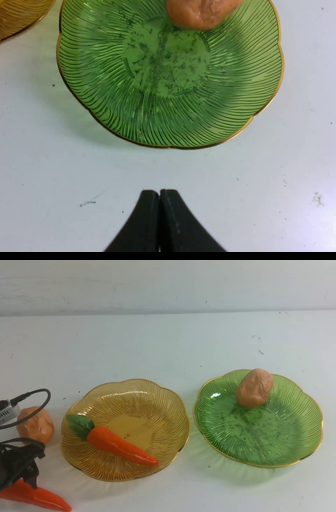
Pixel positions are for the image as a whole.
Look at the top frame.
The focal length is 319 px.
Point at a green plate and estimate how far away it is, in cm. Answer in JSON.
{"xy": [162, 115], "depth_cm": 36.6}
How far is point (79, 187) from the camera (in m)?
0.344
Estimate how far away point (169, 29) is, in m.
0.401
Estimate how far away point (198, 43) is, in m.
0.399
